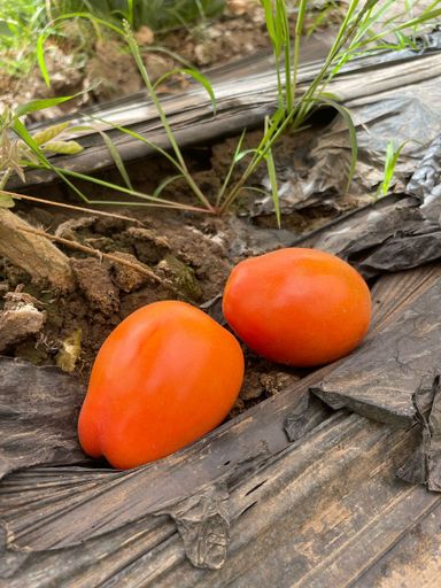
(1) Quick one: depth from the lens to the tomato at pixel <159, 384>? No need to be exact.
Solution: 36 cm
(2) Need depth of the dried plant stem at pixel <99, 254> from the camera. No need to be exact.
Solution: 41 cm
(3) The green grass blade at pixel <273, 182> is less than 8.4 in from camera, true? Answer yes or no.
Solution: no
